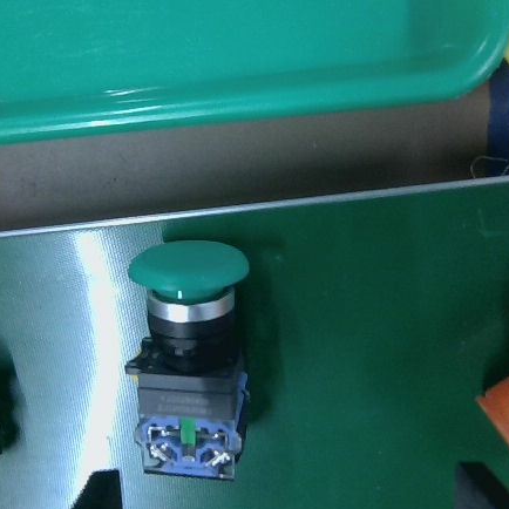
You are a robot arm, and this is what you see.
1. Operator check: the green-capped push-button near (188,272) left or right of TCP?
left
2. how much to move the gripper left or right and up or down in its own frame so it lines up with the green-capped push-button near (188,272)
2.9 cm to the left, 6.1 cm up
